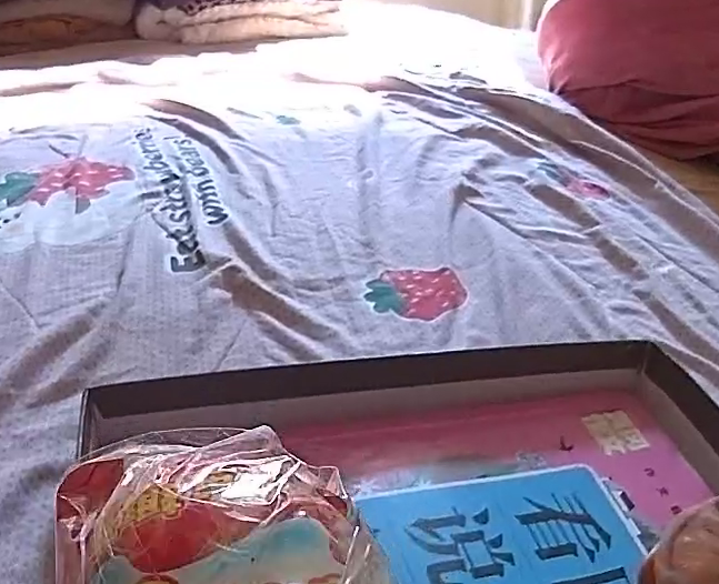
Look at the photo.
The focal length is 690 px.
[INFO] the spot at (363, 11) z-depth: 57.2 in
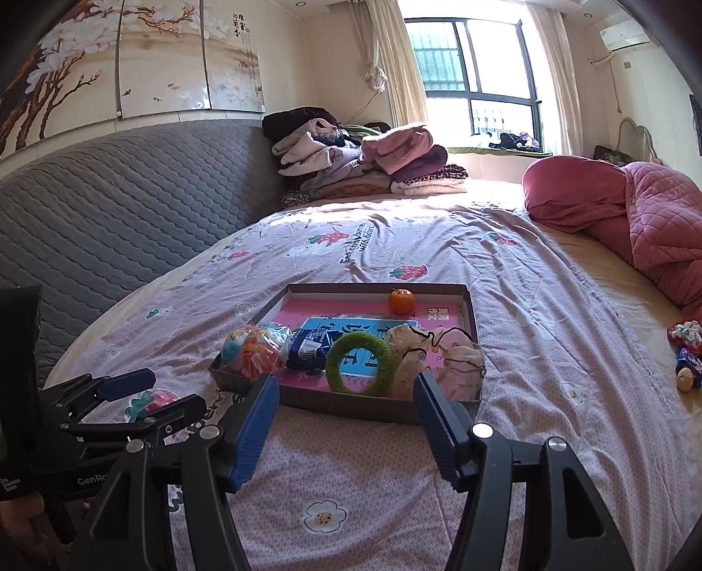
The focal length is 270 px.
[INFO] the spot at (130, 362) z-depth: 13.7 in
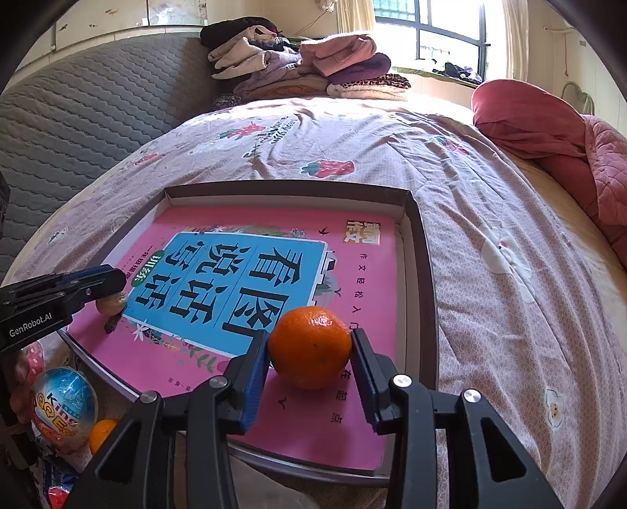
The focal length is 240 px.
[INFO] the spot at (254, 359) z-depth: 3.7 in
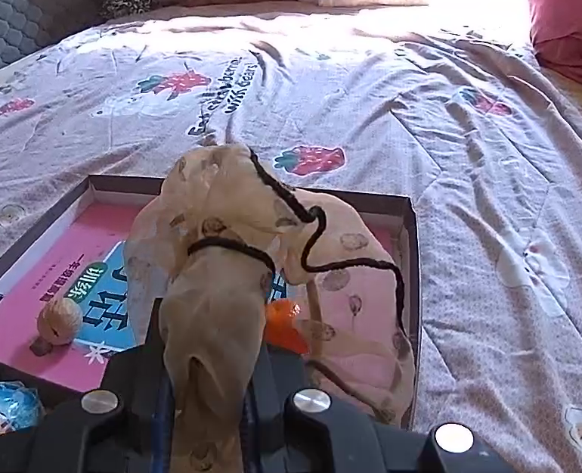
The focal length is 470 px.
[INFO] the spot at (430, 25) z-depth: 34.4 in
